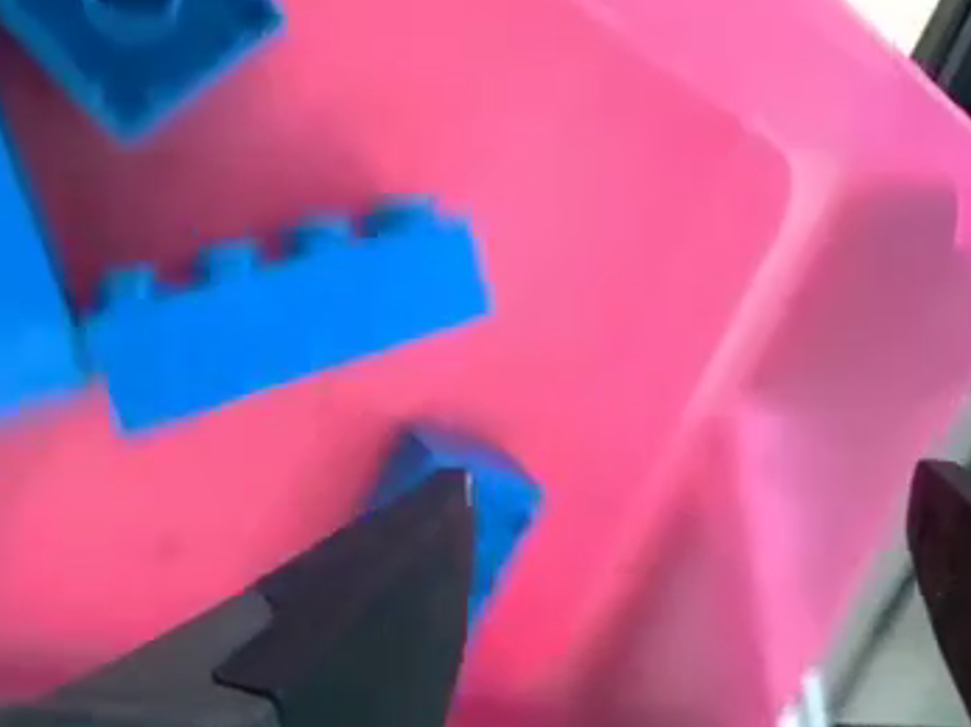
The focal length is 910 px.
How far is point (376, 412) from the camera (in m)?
0.204
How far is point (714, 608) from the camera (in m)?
0.242
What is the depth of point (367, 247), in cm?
15.6
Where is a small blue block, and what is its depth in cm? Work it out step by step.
Position in the image: (200, 342)
Edge pixels: (89, 362), (478, 255)
Size in the image = √((478 − 89)² + (362 − 255)²) = 403 px
Actual size ≈ 6.5 cm
Distance from the camera = focal length × actual size / size in the image = 910 × 6.5 / 403 = 14.7 cm
